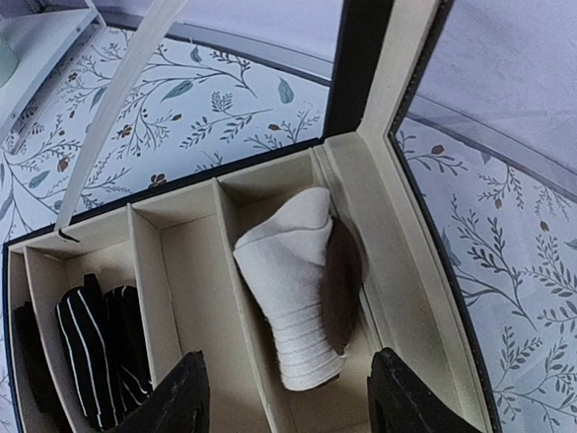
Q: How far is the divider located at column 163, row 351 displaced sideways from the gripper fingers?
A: Taken left-right from the claw, the divider located at column 163, row 351 is located 6.9 cm left.
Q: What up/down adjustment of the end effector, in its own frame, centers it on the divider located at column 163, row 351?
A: The up/down offset of the divider located at column 163, row 351 from the tool axis, in gripper coordinates, is 6.3 cm down.
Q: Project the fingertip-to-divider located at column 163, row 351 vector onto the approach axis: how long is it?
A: Measured along the approach axis, the fingertips are short of the divider located at column 163, row 351 by 5.0 cm.
